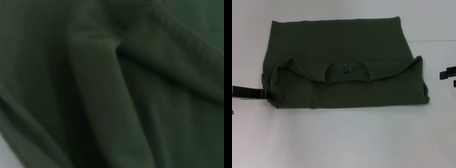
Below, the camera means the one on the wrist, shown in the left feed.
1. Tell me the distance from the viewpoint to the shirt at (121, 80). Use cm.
25.9 centimetres
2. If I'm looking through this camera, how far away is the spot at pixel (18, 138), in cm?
22.0 centimetres
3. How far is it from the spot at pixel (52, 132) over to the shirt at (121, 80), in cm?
4.9 centimetres
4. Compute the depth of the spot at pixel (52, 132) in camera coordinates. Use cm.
23.0 centimetres
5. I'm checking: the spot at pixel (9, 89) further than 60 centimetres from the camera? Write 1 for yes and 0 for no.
0
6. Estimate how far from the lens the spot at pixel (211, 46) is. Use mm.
298 millimetres
